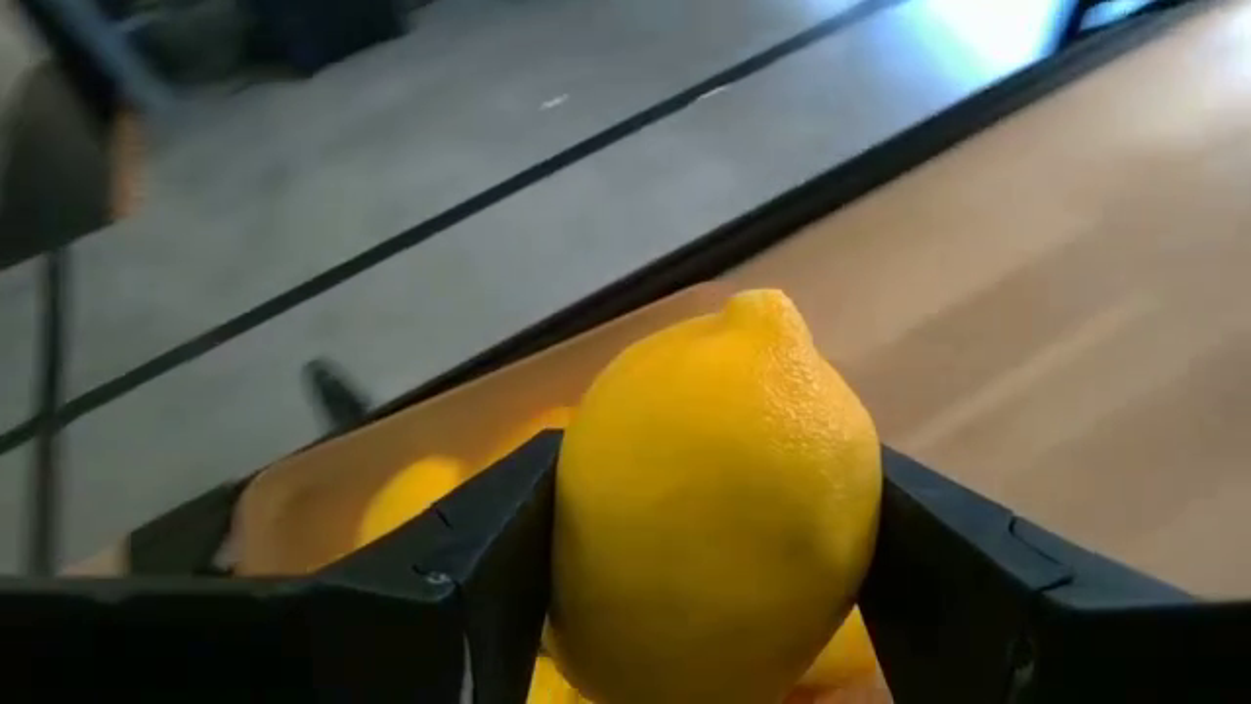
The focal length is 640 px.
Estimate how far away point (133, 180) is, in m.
2.110
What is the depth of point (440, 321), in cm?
155.4
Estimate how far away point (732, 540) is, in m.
0.078
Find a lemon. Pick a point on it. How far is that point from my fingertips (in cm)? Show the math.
Where the fingertips would meet: at (689, 469), depth ~ 11.0 cm
Lemon: at (718, 470), depth ~ 7.9 cm
Forward = object depth - fingertip depth = 7.9 - 11.0 = -3.1 cm
Right of the fingertips ~ 0.1 cm
Down from the fingertips ~ -0.5 cm
Straight-line distance = sqrt(forward**2 + right**2 + down**2) = sqrt((-3.1)**2 + 0.1**2 + (-0.5)**2) = 3.1 cm
